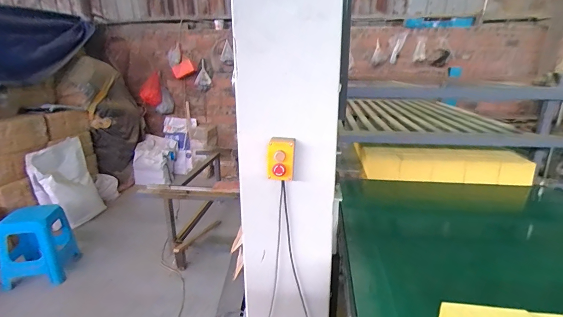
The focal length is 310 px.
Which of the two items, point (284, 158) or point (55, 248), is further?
point (55, 248)

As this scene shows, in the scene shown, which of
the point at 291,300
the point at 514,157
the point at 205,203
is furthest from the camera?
the point at 205,203

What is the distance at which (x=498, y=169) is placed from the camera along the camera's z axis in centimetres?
147.0

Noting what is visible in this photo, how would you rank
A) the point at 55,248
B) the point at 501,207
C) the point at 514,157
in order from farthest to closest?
the point at 55,248 > the point at 501,207 > the point at 514,157

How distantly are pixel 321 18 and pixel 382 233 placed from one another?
0.76 metres

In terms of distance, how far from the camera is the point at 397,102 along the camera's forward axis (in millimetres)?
2640

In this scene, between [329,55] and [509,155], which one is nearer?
[329,55]

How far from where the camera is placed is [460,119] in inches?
79.62

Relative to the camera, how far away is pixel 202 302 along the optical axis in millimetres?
1813

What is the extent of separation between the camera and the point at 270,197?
96.3 centimetres

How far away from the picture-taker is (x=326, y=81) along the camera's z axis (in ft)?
2.84

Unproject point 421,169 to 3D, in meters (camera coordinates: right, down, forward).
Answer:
(0.689, 0.056, 1.513)

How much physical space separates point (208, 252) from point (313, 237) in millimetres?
1398

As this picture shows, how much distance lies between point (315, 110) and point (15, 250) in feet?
7.10

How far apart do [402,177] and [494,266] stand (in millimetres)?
916

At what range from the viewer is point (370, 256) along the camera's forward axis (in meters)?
0.97

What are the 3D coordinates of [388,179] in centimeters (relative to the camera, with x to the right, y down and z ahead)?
(54.0, 10.3, 154.7)

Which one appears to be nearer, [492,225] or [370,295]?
[370,295]

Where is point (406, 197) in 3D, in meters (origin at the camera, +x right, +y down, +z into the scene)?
(0.641, 0.203, 1.579)

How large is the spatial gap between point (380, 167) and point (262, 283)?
0.86 metres

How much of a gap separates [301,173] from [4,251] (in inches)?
82.03

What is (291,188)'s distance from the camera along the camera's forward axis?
908mm

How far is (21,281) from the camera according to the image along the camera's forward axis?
6.000ft
